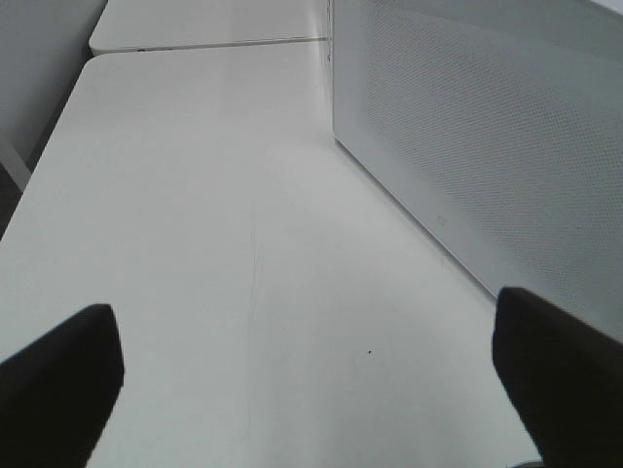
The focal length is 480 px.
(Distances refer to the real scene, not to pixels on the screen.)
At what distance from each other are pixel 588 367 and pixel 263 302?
346 millimetres

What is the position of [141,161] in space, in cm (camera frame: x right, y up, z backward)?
(-19.1, 5.8, -54.9)

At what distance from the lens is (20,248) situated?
0.47 m

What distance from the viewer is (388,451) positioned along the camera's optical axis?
33.2 cm

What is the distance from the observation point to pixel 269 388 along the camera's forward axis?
366 millimetres

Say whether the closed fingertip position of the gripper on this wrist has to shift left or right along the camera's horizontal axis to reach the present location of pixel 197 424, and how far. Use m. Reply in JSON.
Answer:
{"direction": "left", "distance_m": 0.082}

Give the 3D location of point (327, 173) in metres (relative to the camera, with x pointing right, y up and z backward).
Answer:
(0.019, 0.043, -0.520)

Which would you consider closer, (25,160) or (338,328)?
(338,328)

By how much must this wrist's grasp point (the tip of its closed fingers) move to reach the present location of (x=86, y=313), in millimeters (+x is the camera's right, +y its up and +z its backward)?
(-51, 9, 11)

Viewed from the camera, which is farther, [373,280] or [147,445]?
[373,280]

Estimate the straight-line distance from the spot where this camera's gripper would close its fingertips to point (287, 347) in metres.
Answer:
0.28

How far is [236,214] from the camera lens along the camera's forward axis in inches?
19.17

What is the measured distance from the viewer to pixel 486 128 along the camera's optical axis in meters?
0.33

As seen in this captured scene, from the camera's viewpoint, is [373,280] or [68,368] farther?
[373,280]

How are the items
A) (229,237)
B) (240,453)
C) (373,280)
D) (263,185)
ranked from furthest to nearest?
1. (263,185)
2. (229,237)
3. (373,280)
4. (240,453)

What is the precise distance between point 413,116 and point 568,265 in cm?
16.5

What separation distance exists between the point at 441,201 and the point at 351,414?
0.620 feet

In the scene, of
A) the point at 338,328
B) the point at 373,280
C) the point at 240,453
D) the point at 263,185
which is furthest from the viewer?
the point at 263,185

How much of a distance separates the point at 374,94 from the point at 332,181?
10.9 centimetres

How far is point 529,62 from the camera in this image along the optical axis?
28.2 cm

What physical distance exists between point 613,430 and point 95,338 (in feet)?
0.33

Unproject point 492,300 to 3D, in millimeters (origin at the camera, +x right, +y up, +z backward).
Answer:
(154, -74, -407)

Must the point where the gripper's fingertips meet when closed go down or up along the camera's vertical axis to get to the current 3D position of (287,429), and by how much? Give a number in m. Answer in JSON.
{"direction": "down", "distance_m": 0.123}

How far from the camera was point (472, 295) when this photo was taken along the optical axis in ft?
1.35

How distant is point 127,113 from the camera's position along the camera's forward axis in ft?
2.00

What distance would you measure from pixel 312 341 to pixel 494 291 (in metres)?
0.16

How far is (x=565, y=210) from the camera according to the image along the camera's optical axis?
302 mm
